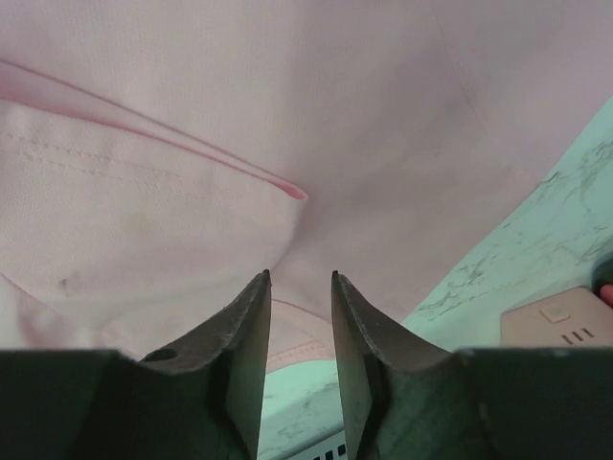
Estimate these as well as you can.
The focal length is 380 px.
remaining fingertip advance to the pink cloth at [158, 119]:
5 cm
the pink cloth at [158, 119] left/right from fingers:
left by 6 cm
